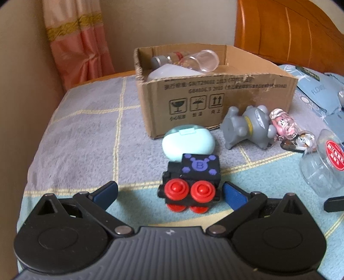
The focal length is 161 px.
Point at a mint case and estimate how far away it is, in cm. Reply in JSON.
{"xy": [188, 143], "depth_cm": 16.9}
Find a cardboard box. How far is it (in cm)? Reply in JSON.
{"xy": [217, 103], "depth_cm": 18.6}
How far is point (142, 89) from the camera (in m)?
0.15
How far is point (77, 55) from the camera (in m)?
0.47
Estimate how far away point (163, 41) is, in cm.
77.0
